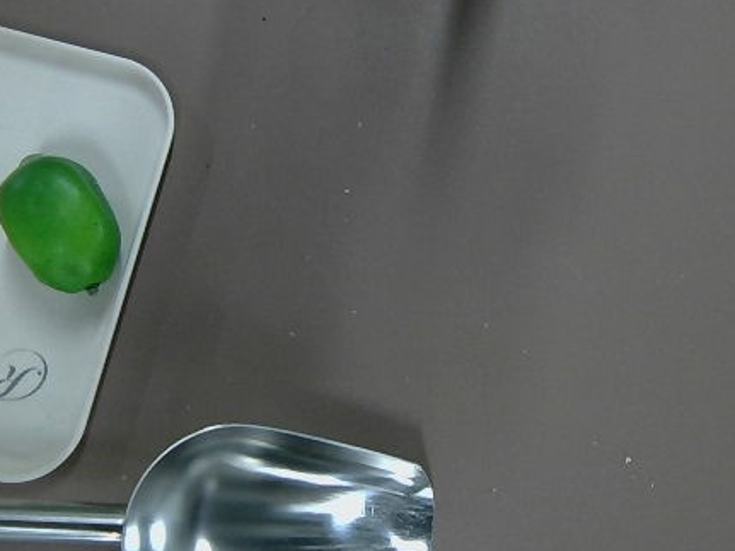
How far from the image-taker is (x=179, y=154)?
0.42m

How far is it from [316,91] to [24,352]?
0.20 metres

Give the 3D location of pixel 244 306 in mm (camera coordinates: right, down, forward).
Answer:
(-64, 16, 413)

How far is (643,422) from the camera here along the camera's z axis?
41.0 centimetres

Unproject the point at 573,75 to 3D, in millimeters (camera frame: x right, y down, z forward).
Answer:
(113, -109, 424)

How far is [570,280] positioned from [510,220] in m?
0.04

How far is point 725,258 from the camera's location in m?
0.42

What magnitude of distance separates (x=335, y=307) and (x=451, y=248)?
69 millimetres

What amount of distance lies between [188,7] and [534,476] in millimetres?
309

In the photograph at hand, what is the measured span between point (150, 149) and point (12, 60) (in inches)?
3.52

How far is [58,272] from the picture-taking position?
0.37 meters

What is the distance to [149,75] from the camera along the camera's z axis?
411 mm

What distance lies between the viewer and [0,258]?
0.41 meters

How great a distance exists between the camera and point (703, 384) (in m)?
0.41

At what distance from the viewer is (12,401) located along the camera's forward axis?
1.333 ft

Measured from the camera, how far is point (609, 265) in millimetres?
416

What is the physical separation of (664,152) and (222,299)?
0.817ft

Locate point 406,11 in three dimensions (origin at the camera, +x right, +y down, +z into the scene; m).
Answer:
(0.022, -0.145, 0.426)
